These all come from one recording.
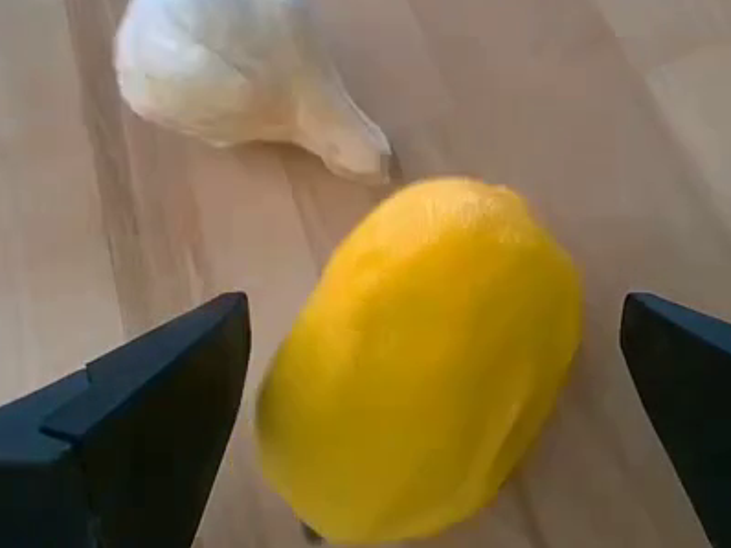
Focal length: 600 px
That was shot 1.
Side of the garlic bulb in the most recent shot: left.
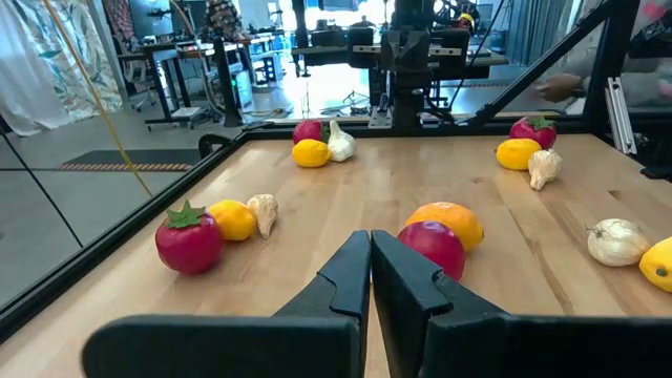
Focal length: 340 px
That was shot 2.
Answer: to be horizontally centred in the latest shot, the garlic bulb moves left.
